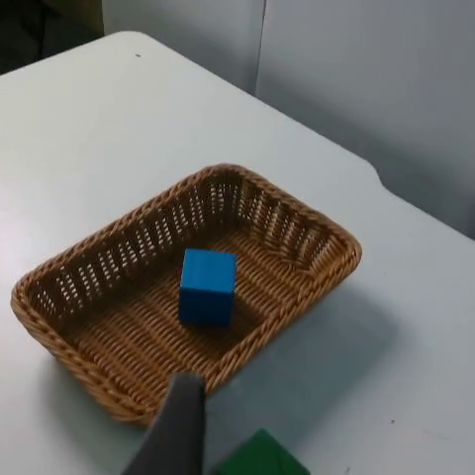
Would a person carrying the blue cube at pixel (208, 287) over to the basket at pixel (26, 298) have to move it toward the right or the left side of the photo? left
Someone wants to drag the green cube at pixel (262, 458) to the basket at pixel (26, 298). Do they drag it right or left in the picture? left
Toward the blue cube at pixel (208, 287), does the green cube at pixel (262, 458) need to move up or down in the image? up
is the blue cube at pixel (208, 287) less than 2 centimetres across no
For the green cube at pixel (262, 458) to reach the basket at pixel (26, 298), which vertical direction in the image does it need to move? up
